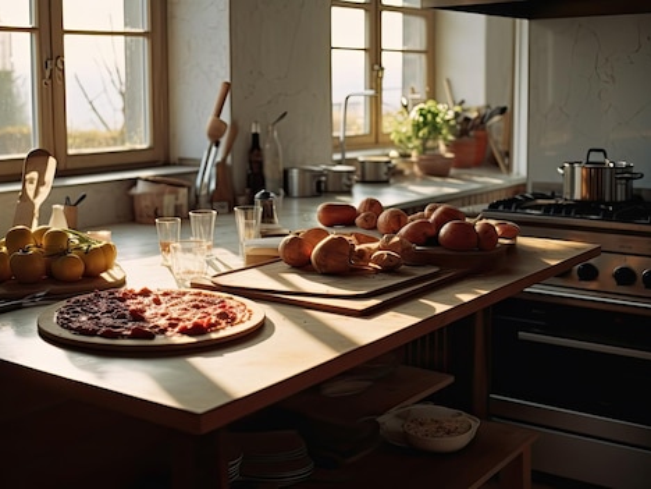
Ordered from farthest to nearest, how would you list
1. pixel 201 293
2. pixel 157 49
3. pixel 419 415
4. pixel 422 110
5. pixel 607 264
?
pixel 422 110 → pixel 157 49 → pixel 607 264 → pixel 419 415 → pixel 201 293

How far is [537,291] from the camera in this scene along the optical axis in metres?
3.60

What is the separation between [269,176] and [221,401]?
2642 mm

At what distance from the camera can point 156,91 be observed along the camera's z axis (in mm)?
4128

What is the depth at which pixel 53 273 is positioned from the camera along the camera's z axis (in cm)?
242

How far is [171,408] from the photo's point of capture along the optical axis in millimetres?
1583

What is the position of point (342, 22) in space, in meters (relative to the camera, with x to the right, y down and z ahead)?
(0.09, -1.08, 5.14)

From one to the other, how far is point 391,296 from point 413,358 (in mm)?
1308

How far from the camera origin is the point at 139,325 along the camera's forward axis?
6.59 feet

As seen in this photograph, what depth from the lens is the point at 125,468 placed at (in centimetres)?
266

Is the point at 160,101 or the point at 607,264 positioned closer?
the point at 607,264

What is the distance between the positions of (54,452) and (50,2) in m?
1.75

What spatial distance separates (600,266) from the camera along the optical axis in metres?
3.47

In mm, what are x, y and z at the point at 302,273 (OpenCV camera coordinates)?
(-54, 69, 2475)

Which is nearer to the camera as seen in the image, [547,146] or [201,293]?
[201,293]

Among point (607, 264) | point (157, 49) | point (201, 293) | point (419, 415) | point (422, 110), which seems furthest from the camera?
point (422, 110)

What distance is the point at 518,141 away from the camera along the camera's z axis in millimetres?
5396

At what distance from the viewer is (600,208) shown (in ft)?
11.8

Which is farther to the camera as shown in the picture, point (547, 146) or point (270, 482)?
point (547, 146)

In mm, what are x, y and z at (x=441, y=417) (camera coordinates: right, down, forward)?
(306, 455, 2774)

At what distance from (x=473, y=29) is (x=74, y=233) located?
3.58 metres

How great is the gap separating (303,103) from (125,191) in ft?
3.50

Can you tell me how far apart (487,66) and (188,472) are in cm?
418
